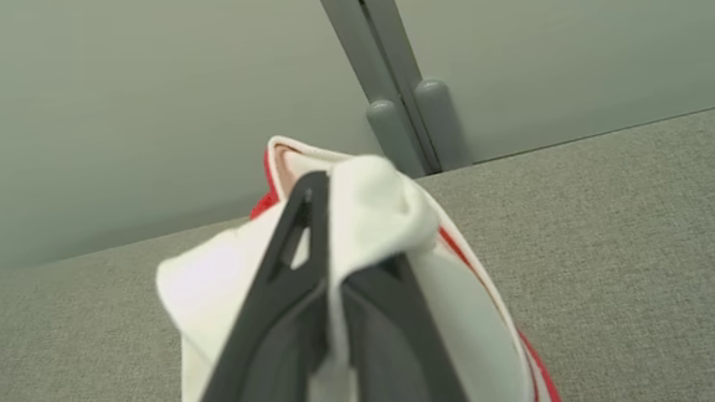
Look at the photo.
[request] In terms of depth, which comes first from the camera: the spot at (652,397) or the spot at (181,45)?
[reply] That would be the spot at (652,397).
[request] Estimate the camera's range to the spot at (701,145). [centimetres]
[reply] Approximately 40.2 cm.
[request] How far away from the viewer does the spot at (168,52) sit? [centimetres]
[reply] Approximately 65.3 cm.
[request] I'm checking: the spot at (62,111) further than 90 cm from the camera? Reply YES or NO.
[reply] NO
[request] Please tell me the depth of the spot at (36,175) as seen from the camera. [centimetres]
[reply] The depth is 78.3 cm.
